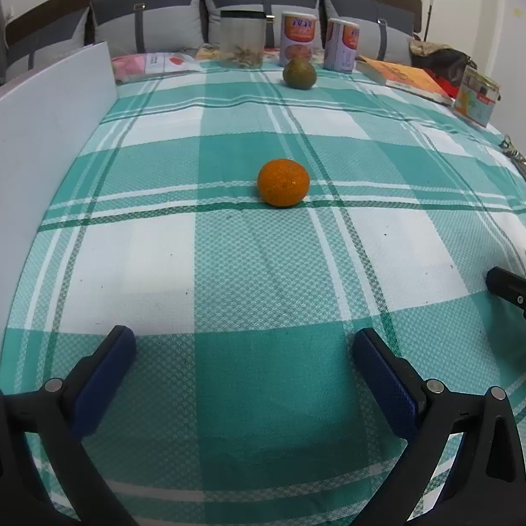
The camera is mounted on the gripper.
Would a ruler show the orange fruit at (282, 178) as wider than 7 cm? Answer in JSON.
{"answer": false}
Can you estimate how far the orange fruit at (282, 178) is from the green-and-white checked cloth at (242, 413)? Report lengths in cm. Answer in JSON.
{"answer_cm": 12.3}
Do you think the green round fruit at (299, 74) or the green-and-white checked cloth is closer to the camera? Answer in JSON.
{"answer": "green-and-white checked cloth"}
